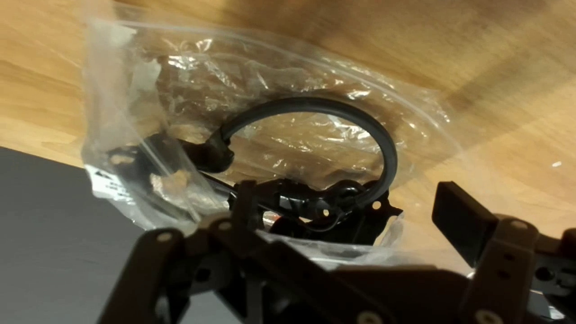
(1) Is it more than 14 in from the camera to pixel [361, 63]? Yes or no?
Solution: no
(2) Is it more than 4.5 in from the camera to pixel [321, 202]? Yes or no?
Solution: yes
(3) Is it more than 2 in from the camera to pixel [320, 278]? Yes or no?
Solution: yes
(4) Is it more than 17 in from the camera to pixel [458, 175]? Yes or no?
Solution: no
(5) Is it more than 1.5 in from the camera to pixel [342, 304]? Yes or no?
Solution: yes
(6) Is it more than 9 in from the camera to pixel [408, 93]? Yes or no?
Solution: no
